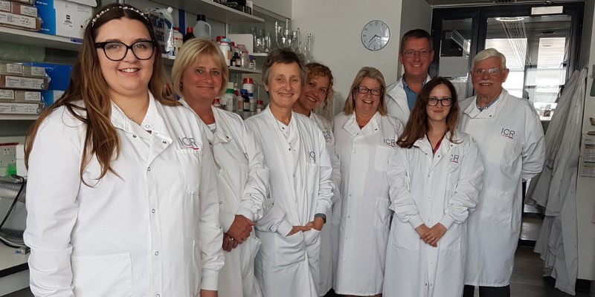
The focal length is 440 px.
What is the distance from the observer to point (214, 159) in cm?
171

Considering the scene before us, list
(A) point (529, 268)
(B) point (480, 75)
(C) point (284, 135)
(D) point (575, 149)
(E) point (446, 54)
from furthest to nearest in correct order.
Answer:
(E) point (446, 54)
(A) point (529, 268)
(D) point (575, 149)
(B) point (480, 75)
(C) point (284, 135)

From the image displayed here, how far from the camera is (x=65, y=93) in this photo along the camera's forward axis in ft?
3.57

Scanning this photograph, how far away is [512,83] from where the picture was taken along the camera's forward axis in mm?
4918

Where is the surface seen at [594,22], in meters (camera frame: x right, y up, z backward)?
(2.18, 0.93, -3.21)

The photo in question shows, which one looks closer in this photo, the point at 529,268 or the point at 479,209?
the point at 479,209

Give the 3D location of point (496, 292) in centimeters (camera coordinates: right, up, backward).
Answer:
(110, -79, -241)

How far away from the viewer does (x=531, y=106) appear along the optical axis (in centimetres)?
246

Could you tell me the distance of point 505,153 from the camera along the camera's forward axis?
235cm

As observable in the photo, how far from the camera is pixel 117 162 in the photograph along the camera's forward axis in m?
1.05

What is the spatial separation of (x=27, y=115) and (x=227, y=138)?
89 centimetres

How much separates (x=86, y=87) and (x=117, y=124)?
0.12 metres

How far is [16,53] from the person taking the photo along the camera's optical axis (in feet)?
6.63

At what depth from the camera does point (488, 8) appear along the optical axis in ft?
15.5

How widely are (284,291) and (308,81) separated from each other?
122 cm

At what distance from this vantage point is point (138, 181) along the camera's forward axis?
3.52 ft

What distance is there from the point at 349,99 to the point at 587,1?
3111 mm

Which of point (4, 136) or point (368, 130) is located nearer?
point (4, 136)

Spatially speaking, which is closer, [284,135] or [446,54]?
[284,135]

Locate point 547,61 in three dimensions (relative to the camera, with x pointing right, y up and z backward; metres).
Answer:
(2.70, 0.95, -4.73)

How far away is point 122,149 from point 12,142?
134 cm

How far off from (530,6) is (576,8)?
417 mm

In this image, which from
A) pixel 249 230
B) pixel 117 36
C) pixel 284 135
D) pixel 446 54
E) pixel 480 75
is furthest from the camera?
pixel 446 54
